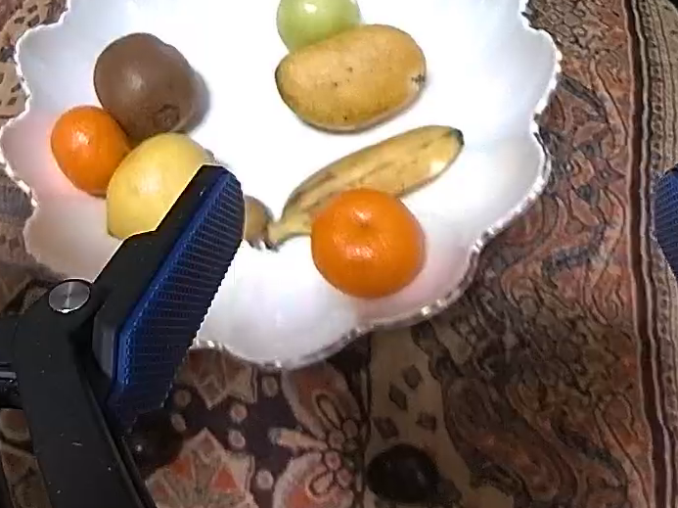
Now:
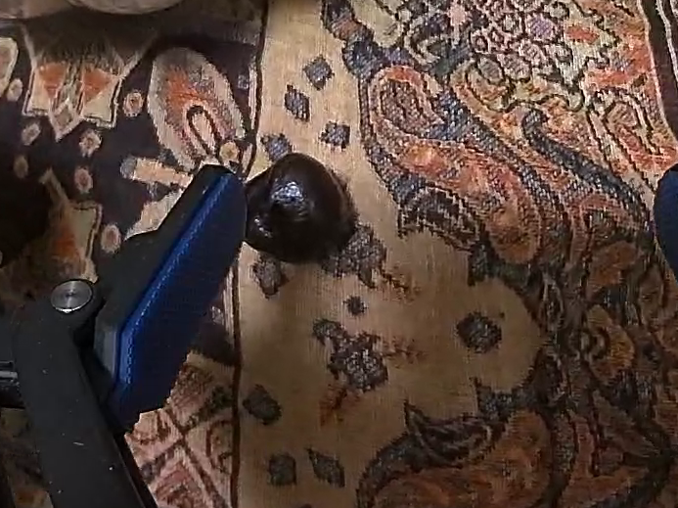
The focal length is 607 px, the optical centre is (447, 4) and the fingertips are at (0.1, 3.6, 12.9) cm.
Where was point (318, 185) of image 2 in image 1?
[424, 465]
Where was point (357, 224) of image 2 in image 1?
[443, 479]
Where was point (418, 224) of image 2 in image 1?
[483, 481]
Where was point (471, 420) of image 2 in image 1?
out of view
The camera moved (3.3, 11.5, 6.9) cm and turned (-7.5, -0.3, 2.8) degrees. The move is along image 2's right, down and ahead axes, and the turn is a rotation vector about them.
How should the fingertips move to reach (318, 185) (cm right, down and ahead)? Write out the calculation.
Same point in image 1: (424, 465)
Lens distortion: too large to triangulate
Depth ≈ 14.5 cm
Right of the camera ≈ -3.2 cm
Down from the camera ≈ 4.5 cm
From the fingertips = (right, down, depth) - fingertips = (-3.2, 4.5, 14.5) - (0.1, 3.6, 12.9) = (-3.3, 0.9, 1.6) cm
Would closing now pinch that exact spot? maybe
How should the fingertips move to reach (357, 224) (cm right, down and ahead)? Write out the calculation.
Same point in image 1: (443, 479)
Lens distortion: too large to triangulate
Depth ≈ 15.6 cm
Right of the camera ≈ -2.4 cm
Down from the camera ≈ 6.0 cm
From the fingertips = (right, down, depth) - fingertips = (-2.4, 6.0, 15.6) - (0.1, 3.6, 12.9) = (-2.5, 2.4, 2.7) cm
Would closing now pinch that exact spot? no
